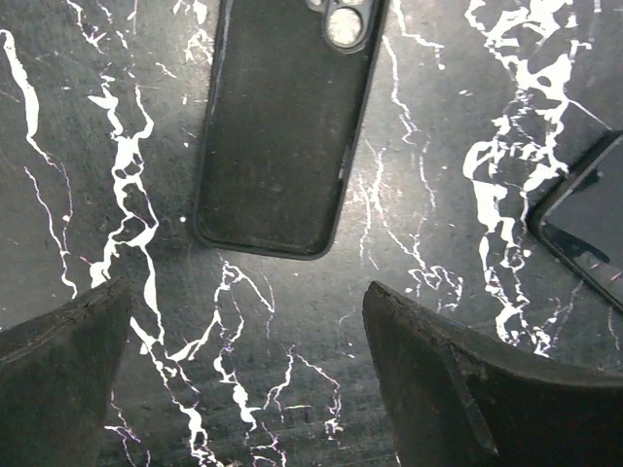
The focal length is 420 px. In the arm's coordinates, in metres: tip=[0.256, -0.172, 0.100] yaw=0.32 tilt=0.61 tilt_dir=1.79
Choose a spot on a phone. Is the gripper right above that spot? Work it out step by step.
Phone: at (295, 46)
Going straight down, the gripper lands at: (237, 229)
Error right in the picture: about 0.028 m
Error up in the picture: about 0.092 m
Picture right, in the arm's axes = (cos(yaw), sin(yaw)) = (cos(0.32), sin(0.32)) = (0.949, 0.315)
Picture up, in the arm's axes = (-sin(yaw), cos(yaw)) = (-0.315, 0.949)
Move = error right * picture right + error up * picture up = 0.028 * (0.949, 0.315) + 0.092 * (-0.315, 0.949) = (-0.002, 0.096) m
New position = tip + move = (0.256, -0.172) + (-0.002, 0.096) = (0.254, -0.076) m
Distance to move = sqrt((-0.002)^2 + 0.096^2) = 0.096 m
Lined up (within 0.02 m)? 0.096 >= 0.02, so no
